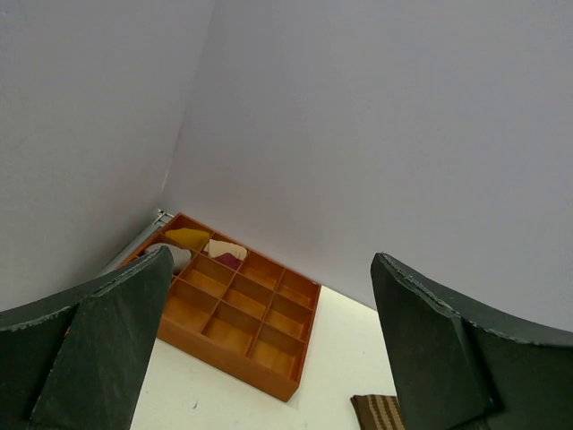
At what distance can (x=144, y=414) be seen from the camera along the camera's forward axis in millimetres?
462

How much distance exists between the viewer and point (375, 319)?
81.8 cm

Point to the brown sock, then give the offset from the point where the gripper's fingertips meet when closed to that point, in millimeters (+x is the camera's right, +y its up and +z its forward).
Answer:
[376,410], offset (166, -320, 458)

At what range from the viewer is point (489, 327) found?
7.1cm

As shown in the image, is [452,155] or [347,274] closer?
[452,155]

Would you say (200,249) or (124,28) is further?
(200,249)

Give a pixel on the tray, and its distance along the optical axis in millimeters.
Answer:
(235, 354), 535 millimeters

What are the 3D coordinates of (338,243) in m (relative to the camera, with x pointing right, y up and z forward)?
(0.119, -0.057, 0.778)

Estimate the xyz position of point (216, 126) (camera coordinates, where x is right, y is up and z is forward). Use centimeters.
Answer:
(-14.0, 18.4, 71.1)

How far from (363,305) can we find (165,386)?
0.494m

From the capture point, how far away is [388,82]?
23.91 inches

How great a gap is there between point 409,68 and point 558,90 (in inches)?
9.36

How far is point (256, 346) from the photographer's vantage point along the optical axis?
24.33 inches

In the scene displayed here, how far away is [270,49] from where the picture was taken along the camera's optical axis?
62.2cm

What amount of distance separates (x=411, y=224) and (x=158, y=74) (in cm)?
54.4

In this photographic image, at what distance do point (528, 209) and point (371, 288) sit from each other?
0.357 meters

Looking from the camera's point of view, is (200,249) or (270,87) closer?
(270,87)

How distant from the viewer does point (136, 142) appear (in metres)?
0.565

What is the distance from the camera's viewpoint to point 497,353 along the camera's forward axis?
62 millimetres
